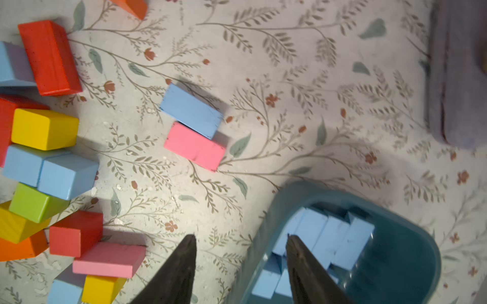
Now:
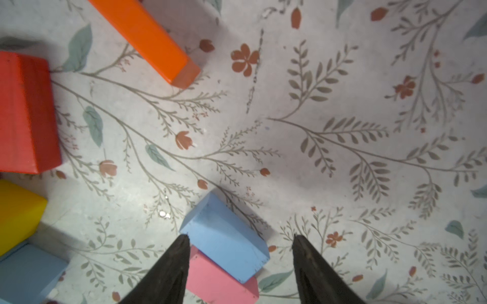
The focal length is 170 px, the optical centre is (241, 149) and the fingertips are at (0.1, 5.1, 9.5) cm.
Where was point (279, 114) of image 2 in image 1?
[202, 19]
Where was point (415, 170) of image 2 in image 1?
[309, 31]
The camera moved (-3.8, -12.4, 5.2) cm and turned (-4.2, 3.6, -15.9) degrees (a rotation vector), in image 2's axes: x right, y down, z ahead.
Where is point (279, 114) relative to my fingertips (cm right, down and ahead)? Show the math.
In image 1: (202, 19)
Lens distortion: small, but non-square pixels can throw off triangulation
Estimated depth ≈ 11.1 cm
Right of the camera ≈ 2.5 cm
Down from the camera ≈ -2.1 cm
From the fingertips = (right, down, depth) − fingertips = (2.5, -2.1, 11.1) − (0.1, 5.1, 9.5) = (2.4, -7.2, 1.6) cm
Between the fingers? no
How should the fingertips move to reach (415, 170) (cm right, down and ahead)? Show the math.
In image 1: (309, 31)
Lens distortion: small, but non-square pixels can throw off triangulation
Estimated depth ≈ 12.7 cm
Right of the camera = (x − centre x) × depth / focal length = (415 − 241) × 12.7 / 170 = 13.0 cm
Down from the camera = (y − centre y) × depth / focal length = (170 − 149) × 12.7 / 170 = 1.6 cm
From the fingertips = (right, down, depth) − fingertips = (13.0, 1.6, 12.7) − (0.1, 5.1, 9.5) = (12.9, -3.5, 3.2) cm
Between the fingers? no
